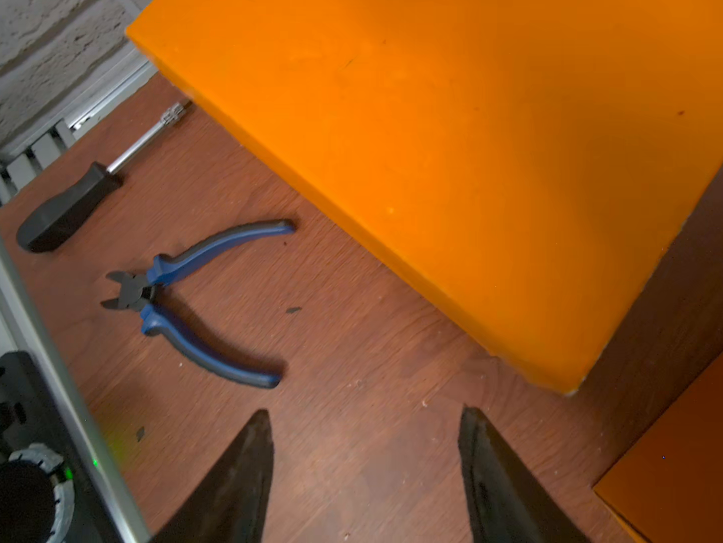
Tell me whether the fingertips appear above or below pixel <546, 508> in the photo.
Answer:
Above
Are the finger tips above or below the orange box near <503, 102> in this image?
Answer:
Below
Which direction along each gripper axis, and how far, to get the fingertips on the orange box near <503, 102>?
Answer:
Right 2.0 in, then up 2.9 in, then forward 3.2 in
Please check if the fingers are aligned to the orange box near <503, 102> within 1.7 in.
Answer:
No
